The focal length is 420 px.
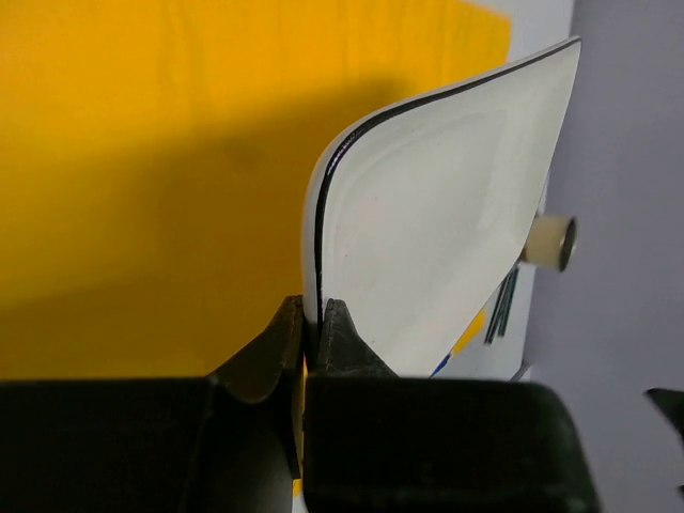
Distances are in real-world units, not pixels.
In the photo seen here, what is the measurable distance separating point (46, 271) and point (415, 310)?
0.584 feet

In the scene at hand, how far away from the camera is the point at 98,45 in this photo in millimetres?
175

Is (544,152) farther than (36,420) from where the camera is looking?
Yes

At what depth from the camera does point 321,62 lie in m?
0.27

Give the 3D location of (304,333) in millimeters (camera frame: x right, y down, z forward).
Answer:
(-8, 20, 114)

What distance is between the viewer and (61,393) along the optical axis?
3.4 centimetres

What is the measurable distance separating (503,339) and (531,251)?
0.21 metres

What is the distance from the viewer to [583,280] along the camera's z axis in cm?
76.3

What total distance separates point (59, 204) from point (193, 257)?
71mm

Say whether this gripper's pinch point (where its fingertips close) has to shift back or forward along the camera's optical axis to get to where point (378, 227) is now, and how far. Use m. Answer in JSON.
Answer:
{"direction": "forward", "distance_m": 0.028}

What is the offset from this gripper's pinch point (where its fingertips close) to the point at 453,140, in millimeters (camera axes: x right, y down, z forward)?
(58, -70, 36)

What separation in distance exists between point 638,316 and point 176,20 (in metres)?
0.83

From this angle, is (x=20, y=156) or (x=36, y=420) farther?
(x=20, y=156)

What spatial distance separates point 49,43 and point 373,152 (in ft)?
0.44

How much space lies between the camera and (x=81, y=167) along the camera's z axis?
0.18 metres

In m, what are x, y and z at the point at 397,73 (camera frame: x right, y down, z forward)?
(0.051, -0.151, 0.336)

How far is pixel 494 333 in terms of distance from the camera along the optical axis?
652 millimetres

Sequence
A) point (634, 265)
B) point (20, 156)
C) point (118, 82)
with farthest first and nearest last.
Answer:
point (634, 265) > point (118, 82) > point (20, 156)

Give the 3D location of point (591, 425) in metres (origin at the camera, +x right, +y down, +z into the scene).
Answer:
(0.512, 0.329, 0.825)

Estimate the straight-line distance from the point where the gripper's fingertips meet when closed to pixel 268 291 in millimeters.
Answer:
135

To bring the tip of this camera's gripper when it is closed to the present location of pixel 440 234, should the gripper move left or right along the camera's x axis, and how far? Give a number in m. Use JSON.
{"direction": "right", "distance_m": 0.061}

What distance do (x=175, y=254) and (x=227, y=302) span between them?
0.155 feet

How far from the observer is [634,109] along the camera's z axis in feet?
2.13

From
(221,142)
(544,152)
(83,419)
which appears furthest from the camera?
(544,152)

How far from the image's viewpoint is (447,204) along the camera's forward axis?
209 millimetres

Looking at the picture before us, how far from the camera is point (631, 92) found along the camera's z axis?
2.120ft

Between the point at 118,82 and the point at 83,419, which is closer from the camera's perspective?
the point at 83,419
